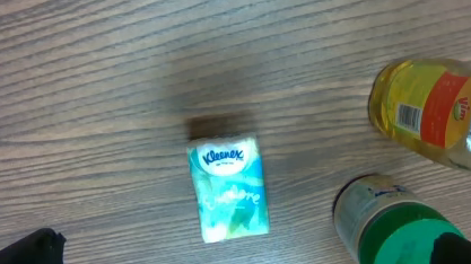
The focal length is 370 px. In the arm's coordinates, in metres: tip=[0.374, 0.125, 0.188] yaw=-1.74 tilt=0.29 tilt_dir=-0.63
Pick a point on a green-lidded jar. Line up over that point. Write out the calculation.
Green-lidded jar: pixel (389, 226)
Where the gripper would land: (225, 118)
Error right in the picture ~ 0.098 m
Error up in the picture ~ -0.056 m
Picture right, in the arm's axes = (cos(yaw), sin(yaw)) = (cos(-1.74), sin(-1.74)) = (-0.168, -0.986)
Picture up, in the arm's axes = (-sin(yaw), cos(yaw)) = (0.986, -0.168)
Move = error right * picture right + error up * picture up = 0.098 * (-0.168, -0.986) + (-0.056) * (0.986, -0.168) = (-0.072, -0.087) m
New position = tip + move = (0.374, 0.125) + (-0.072, -0.087) = (0.302, 0.038) m
Length of the move = sqrt((-0.072)**2 + (-0.087)**2) = 0.113 m
Lined up before moving (within 0.02 m)? 0.113 >= 0.02, so no
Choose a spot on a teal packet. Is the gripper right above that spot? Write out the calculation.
Teal packet: pixel (226, 161)
Where the gripper would land: (225, 118)
Error right in the picture ~ -0.001 m
Error up in the picture ~ -0.026 m
Picture right, in the arm's axes = (cos(yaw), sin(yaw)) = (cos(-1.74), sin(-1.74)) = (-0.168, -0.986)
Picture up, in the arm's axes = (-sin(yaw), cos(yaw)) = (0.986, -0.168)
Move = error right * picture right + error up * picture up = -0.001 * (-0.168, -0.986) + (-0.026) * (0.986, -0.168) = (-0.025, 0.005) m
New position = tip + move = (0.374, 0.125) + (-0.025, 0.005) = (0.349, 0.130) m
Length of the move = sqrt((-0.025)**2 + 0.005**2) = 0.025 m
Lined up (within 0.02 m)? 0.025 >= 0.02, so no
